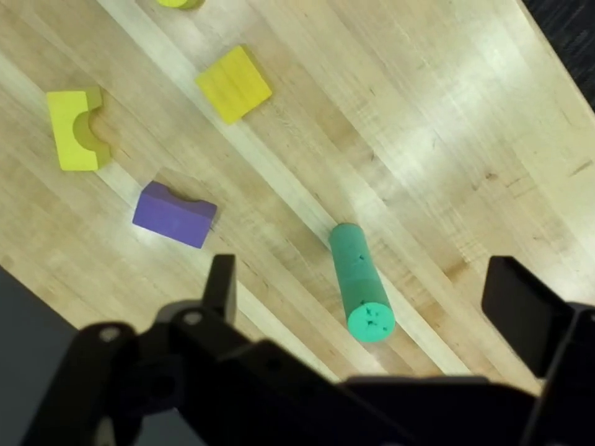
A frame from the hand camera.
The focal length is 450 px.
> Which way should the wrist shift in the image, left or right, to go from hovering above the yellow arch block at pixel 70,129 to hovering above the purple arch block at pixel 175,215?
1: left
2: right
2
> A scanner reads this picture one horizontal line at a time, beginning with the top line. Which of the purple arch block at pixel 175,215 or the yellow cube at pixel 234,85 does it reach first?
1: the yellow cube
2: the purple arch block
1
